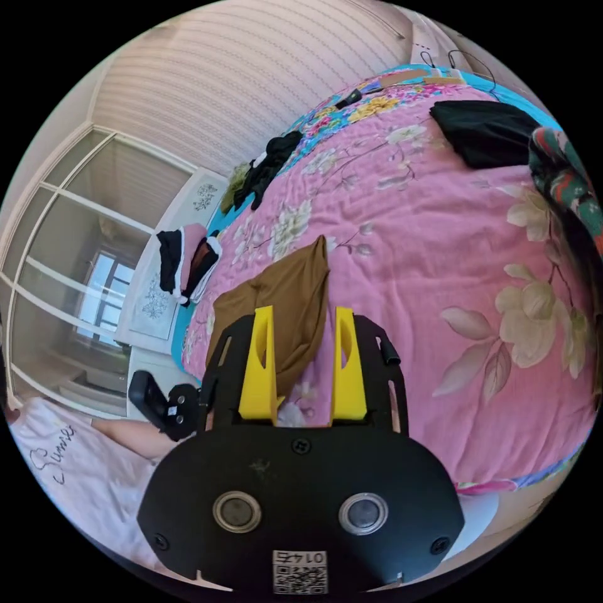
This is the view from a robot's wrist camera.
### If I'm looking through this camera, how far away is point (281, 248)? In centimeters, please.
36.0

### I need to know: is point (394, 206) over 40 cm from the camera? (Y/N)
N.

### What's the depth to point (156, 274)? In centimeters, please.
98.0

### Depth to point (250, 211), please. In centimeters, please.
61.8

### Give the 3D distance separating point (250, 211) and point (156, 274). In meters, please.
0.920

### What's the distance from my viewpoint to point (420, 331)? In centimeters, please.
13.7

